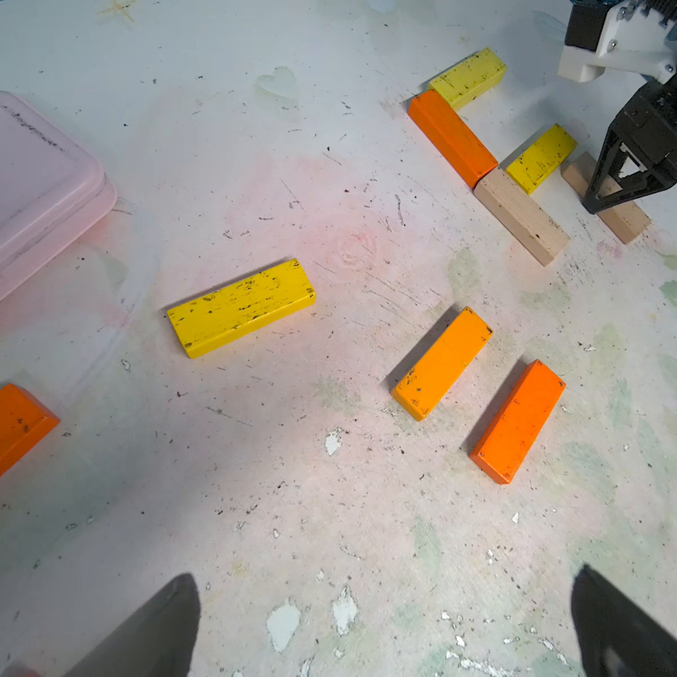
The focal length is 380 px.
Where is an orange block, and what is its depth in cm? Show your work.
Position in the image: (515, 426)
Endpoints: (487, 473), (551, 370)
Size in pixels = √((551 - 487)² + (473 - 370)²) = 121 px
Physical size ≈ 8.9 cm
Depth = focal length × physical size / size in pixels = 380 × 8.9 / 121 = 28.0 cm
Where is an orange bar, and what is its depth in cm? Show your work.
Position in the image: (432, 114)
Endpoints: (417, 96), (484, 175)
Size in pixels = √((484 - 417)² + (175 - 96)²) = 104 px
Physical size ≈ 8.7 cm
Depth = focal length × physical size / size in pixels = 380 × 8.7 / 104 = 31.8 cm
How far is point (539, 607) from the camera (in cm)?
25.0
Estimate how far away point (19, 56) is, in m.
0.272
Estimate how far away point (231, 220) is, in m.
0.273
